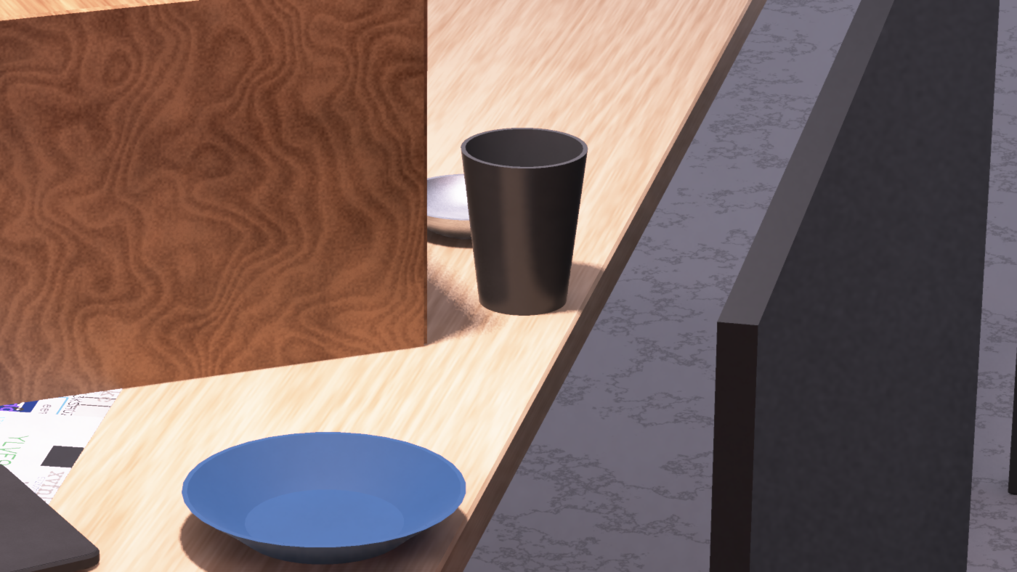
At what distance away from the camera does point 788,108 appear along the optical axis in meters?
5.208

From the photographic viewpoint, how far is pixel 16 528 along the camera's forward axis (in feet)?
6.694

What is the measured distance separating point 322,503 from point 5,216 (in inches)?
10.60

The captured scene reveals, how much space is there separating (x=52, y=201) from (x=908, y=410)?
0.737 metres

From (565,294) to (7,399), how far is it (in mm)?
378

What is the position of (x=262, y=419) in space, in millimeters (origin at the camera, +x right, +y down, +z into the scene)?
(-146, 80, 2209)

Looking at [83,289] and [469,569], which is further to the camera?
[469,569]

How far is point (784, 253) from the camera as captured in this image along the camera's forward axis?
1885 mm

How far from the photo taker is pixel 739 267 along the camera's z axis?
4.613 metres

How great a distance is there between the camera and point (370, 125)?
2255 millimetres

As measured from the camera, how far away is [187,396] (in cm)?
224.1

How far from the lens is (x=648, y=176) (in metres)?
2.627

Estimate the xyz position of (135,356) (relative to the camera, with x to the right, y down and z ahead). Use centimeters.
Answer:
(-22.5, 4.2, 224.7)

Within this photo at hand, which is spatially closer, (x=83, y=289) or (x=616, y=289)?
(x=83, y=289)

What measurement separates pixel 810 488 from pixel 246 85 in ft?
1.387

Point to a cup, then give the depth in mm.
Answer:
(523, 215), 2339 mm

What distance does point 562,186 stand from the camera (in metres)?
2.339

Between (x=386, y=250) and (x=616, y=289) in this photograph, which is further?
(x=616, y=289)
